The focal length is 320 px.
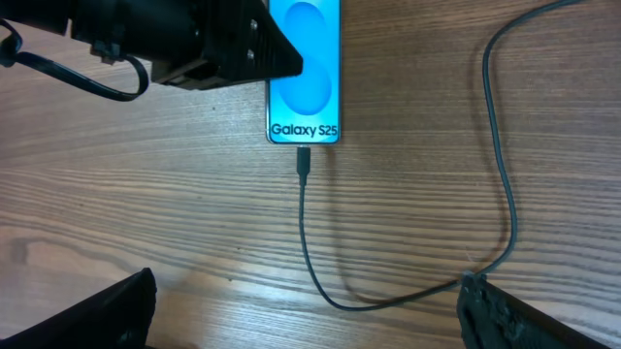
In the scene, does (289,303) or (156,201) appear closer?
(289,303)

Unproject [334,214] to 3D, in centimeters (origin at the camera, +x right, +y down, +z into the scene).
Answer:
(2.6, 4.0, 30.6)

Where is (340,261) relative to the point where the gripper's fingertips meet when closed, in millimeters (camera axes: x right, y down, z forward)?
(32, 51, 213)

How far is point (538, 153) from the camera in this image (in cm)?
24.3

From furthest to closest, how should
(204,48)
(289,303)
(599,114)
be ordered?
1. (289,303)
2. (599,114)
3. (204,48)

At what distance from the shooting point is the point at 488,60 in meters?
0.250

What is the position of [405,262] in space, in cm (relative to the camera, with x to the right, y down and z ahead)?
(8.9, 8.0, 28.6)

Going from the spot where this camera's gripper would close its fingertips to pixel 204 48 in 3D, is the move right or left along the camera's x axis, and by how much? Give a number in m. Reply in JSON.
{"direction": "left", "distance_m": 0.059}

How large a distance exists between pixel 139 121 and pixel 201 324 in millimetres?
257

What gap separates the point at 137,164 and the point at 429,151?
337 millimetres

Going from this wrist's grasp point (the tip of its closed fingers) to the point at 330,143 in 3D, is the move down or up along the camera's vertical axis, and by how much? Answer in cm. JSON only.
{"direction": "up", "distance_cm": 6.2}

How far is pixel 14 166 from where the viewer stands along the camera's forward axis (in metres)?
0.477

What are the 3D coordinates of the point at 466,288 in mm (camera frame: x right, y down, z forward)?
(46, 33, 90)

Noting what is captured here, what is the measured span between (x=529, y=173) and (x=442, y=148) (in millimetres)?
67

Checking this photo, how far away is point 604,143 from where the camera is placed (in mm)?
229

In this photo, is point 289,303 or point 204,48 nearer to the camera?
point 204,48

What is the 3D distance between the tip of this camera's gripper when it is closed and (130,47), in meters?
0.170

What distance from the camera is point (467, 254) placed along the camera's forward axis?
267 mm

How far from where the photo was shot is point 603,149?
22.9cm

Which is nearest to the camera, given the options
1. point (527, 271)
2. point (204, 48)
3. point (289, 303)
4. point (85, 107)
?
point (204, 48)

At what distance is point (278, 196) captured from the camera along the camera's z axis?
0.325 m

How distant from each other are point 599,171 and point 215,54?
11.14 inches

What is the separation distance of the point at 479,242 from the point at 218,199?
261 millimetres

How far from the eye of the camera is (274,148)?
32.2cm

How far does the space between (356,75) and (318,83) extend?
1.45 inches

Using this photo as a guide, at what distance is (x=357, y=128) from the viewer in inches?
11.45
